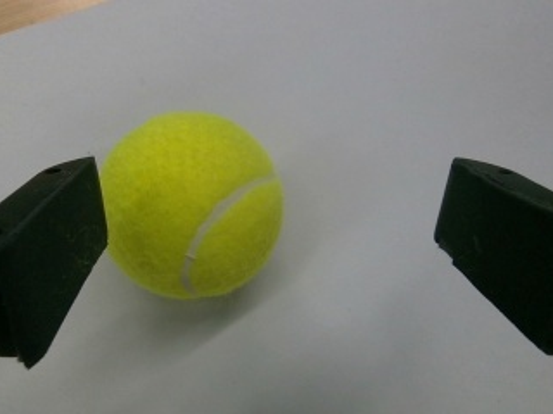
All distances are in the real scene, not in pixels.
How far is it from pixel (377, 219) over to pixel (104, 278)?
Around 125mm.
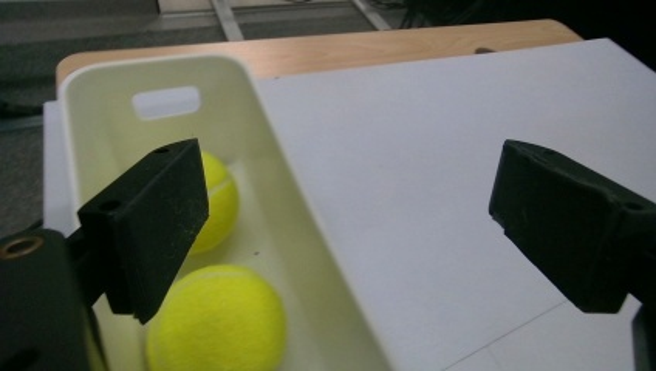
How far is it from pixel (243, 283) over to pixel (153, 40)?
Around 1570mm.
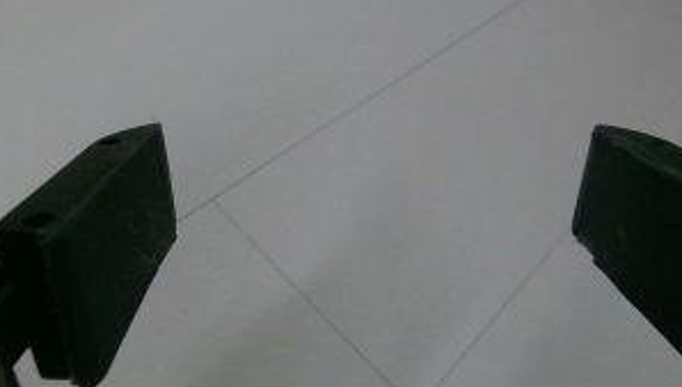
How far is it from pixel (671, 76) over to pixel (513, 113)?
Around 101mm.
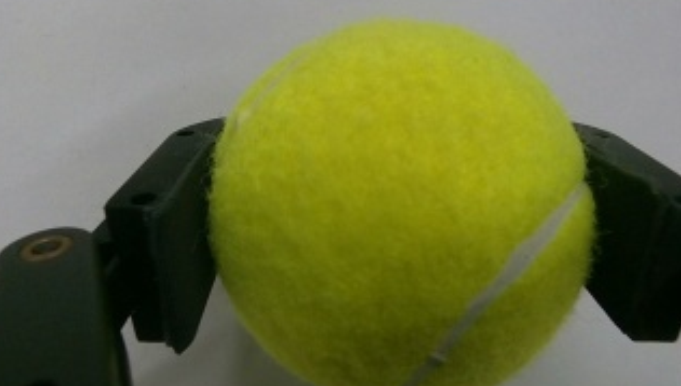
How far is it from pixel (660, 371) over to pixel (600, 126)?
Around 68mm.
